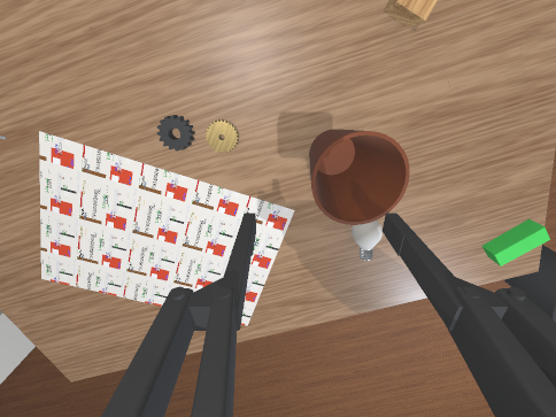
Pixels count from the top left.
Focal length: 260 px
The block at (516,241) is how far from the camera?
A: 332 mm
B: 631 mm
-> A
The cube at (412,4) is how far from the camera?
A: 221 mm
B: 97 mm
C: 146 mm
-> A
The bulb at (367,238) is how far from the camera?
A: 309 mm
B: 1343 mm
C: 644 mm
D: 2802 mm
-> A
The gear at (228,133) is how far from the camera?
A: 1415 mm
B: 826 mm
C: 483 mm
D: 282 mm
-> D
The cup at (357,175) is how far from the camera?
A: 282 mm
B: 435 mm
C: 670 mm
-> A
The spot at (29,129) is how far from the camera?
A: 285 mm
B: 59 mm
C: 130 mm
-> A
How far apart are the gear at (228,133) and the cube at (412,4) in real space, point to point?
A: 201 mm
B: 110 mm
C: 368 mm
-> A
